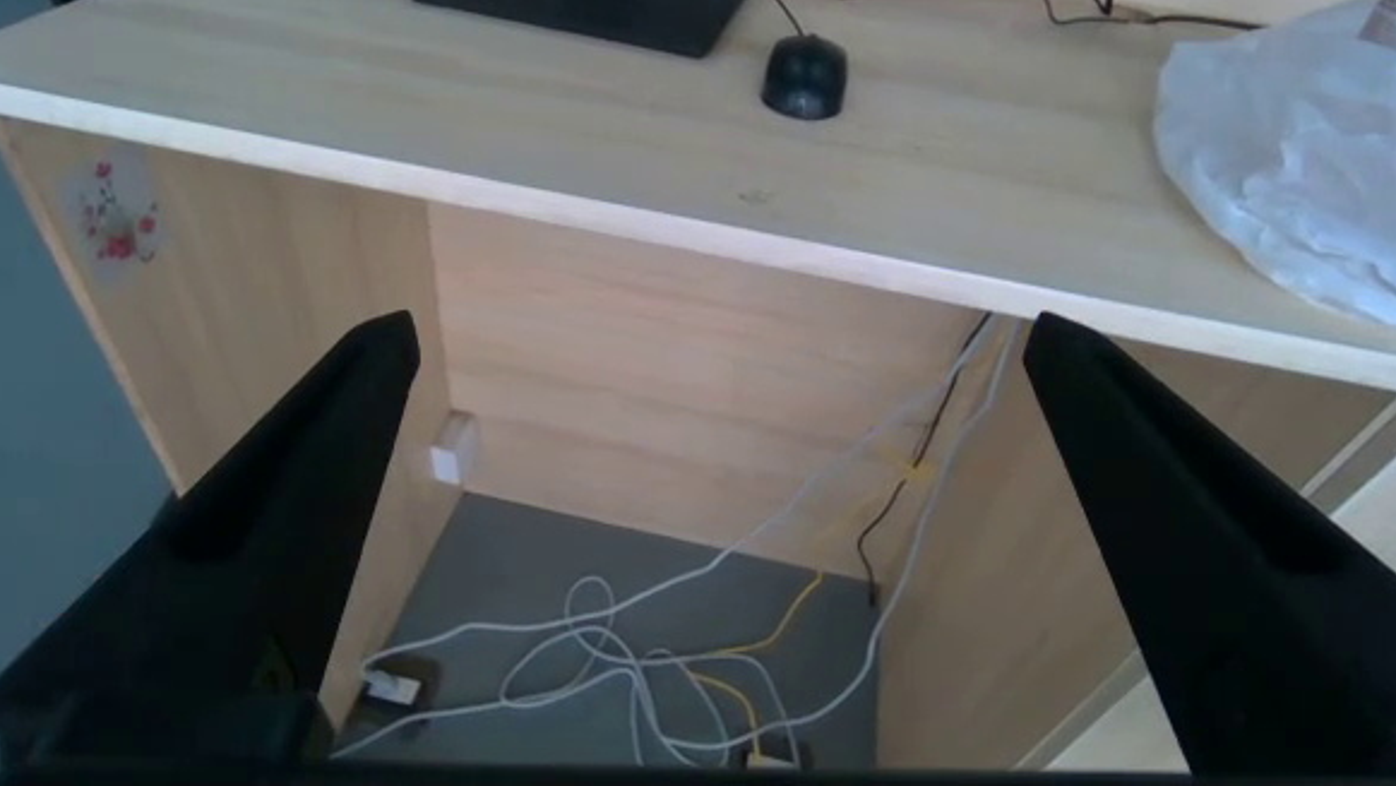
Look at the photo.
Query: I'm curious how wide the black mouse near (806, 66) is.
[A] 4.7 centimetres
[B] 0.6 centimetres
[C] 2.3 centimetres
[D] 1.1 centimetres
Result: A
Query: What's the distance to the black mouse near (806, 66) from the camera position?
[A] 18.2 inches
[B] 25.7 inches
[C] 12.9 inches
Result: A
